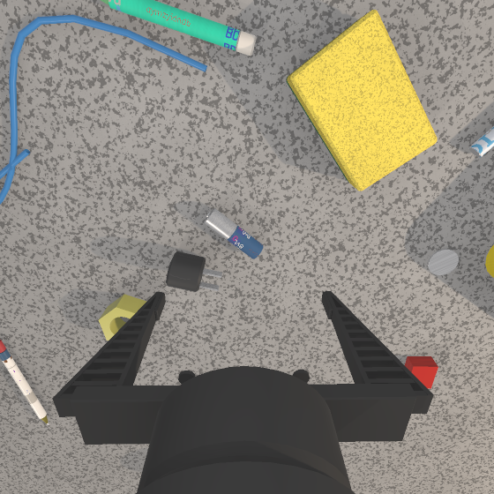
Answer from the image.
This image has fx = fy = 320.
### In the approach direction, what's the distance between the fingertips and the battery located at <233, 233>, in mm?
89 mm

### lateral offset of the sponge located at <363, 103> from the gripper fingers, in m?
0.073 m to the right

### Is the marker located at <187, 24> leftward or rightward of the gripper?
left

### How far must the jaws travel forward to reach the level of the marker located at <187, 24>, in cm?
9.4 cm

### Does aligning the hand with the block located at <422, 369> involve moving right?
yes

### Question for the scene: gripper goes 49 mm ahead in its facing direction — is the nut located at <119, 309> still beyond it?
yes

